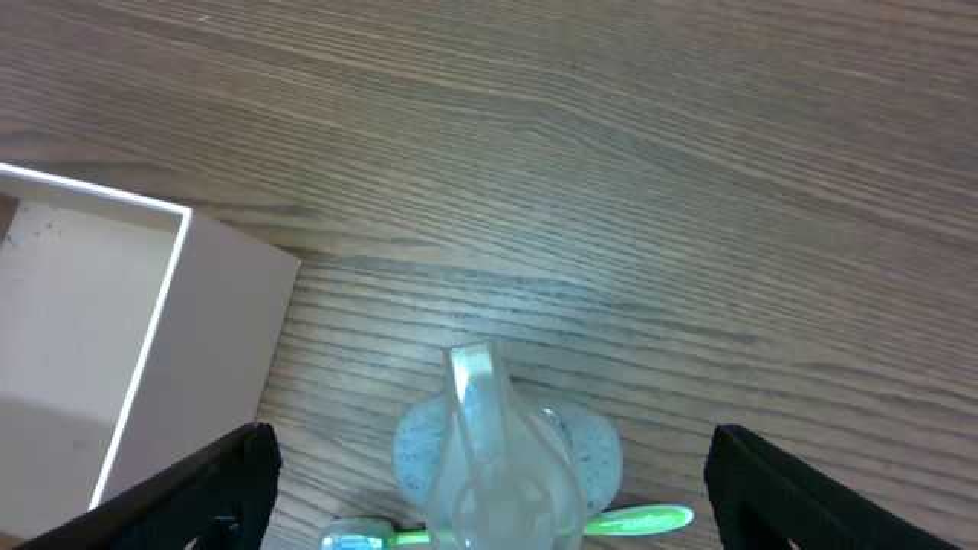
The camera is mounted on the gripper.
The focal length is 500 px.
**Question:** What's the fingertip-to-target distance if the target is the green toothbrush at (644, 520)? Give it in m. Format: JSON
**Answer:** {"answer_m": 0.196}

